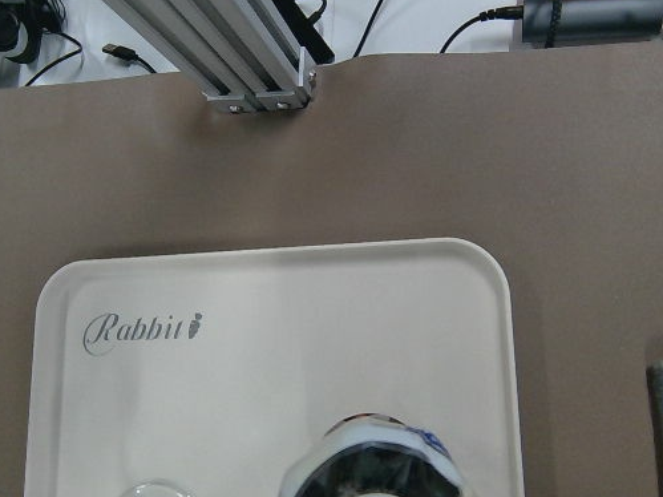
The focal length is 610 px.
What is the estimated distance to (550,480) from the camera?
32.9cm

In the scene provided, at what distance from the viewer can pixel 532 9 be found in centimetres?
44.7

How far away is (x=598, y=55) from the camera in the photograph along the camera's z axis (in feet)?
1.179

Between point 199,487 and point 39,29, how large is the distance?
0.457 meters

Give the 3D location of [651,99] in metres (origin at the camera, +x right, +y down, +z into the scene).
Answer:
(0.181, -0.085, 0.348)

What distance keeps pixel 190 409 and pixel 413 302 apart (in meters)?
0.155

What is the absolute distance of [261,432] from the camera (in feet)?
1.221

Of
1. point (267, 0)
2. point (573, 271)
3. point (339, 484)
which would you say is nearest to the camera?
point (339, 484)

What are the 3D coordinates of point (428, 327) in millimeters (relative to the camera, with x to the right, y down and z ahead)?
(56, 46, 357)

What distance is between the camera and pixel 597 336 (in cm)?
33.5

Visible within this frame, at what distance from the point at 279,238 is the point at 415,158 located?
0.098m

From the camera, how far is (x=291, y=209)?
1.286 ft

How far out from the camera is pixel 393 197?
376 millimetres

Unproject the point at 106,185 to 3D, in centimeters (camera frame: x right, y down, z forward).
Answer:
(-15.8, -4.4, 43.0)

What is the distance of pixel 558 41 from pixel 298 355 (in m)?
0.298

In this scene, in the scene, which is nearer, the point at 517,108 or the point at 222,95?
the point at 517,108

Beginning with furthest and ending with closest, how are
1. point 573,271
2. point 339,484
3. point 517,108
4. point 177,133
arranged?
point 177,133
point 517,108
point 573,271
point 339,484

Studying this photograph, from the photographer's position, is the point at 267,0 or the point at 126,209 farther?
the point at 126,209

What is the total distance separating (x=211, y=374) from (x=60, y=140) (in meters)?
0.209

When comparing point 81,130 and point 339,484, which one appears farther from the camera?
point 81,130

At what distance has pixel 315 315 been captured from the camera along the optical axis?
376 mm

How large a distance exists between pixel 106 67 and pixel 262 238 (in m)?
0.293

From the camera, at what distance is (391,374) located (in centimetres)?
35.8
